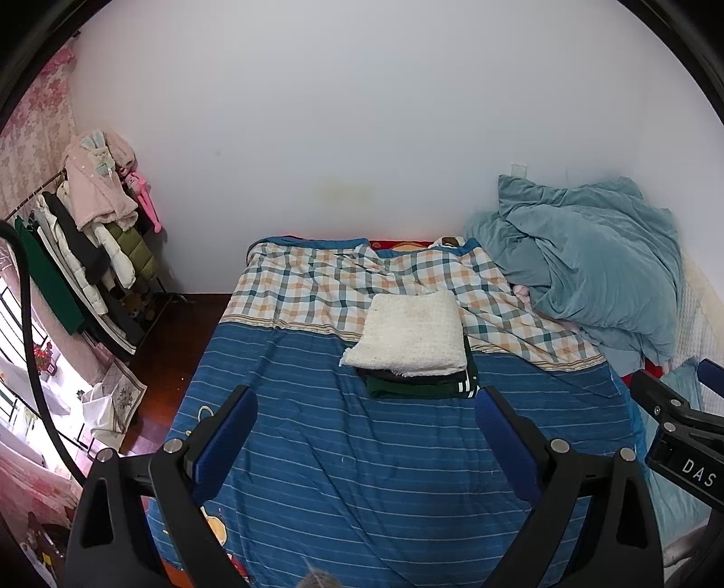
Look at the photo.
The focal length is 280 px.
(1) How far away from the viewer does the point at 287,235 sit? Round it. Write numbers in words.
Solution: one hundred twenty-four centimetres
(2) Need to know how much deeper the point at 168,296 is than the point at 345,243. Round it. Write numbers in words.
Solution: forty-one centimetres
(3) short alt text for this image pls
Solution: Gripper view of a bedroom with a clothes rack
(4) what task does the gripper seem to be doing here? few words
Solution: Folding or stacking clothes on a bed
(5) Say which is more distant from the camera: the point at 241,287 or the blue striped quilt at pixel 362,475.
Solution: the point at 241,287
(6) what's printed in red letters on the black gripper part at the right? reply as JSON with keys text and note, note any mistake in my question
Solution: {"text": "DAS", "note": "the letters are white, not red"}
